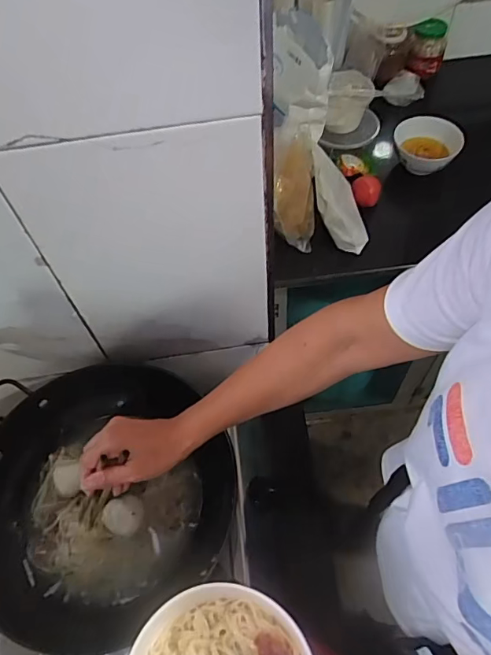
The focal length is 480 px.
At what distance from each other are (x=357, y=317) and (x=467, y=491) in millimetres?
187

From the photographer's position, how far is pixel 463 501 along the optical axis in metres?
0.338

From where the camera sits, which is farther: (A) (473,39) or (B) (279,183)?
(A) (473,39)

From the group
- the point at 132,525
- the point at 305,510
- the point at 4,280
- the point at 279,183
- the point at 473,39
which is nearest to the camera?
the point at 4,280

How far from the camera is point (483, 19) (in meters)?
1.081

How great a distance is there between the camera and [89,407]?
0.710 m

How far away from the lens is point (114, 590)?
0.608 m

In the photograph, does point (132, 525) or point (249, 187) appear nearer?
point (249, 187)

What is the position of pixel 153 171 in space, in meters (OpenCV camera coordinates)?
(-0.087, -0.148, 0.459)

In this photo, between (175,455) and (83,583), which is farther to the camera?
(83,583)

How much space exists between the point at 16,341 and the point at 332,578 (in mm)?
1042

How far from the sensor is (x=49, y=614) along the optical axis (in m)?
0.572

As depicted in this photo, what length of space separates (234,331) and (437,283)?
0.394 metres

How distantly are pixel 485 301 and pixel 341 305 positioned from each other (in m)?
0.174

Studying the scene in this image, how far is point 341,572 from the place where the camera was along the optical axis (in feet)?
4.235

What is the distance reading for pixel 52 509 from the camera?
0.668m

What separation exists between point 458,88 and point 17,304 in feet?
3.837

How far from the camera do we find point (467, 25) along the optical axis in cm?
108.3

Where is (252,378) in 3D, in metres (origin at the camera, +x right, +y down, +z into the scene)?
(0.007, 0.053, 0.504)

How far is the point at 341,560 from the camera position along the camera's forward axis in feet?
4.274

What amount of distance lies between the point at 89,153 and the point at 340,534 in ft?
3.997

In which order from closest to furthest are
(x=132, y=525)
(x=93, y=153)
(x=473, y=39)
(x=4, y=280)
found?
(x=93, y=153)
(x=4, y=280)
(x=132, y=525)
(x=473, y=39)

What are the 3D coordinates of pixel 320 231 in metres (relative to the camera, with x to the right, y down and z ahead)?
(0.134, -0.170, 0.862)
